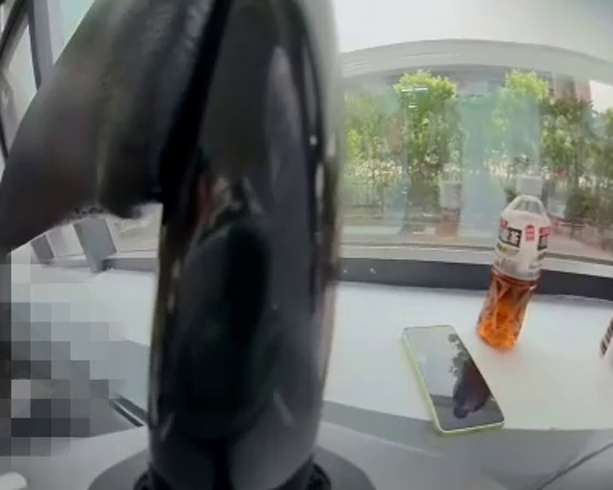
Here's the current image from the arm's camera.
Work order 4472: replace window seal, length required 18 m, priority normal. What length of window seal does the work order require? 18 m
I want to know how far point (130, 295) is from point (109, 297). (Unit: millimeters) They're about 88 mm apart.
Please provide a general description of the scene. A large, glossy dark object stands in the foreground and blocks much of the view of a pale surface beside a window. A bottle of amber liquid and a smartphone rest on the surface to the right. Green trees are visible through the glass, and an area at the lower left is pixelated.
Of point (428, 202) and point (424, 369), is the latter farther from the camera? No
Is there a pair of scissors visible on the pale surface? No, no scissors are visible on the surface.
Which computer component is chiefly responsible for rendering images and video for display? The graphics processing unit
Find how much deeper point (448, 162) is than the phone at pixel (452, 377) in this image. (Unit: millimeters) 244 mm, approximately.
what's the real distance point (448, 162) to the phone at pixel (452, 377)
(Unit: millimeters) They're about 413 mm apart.
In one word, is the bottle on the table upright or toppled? Upright
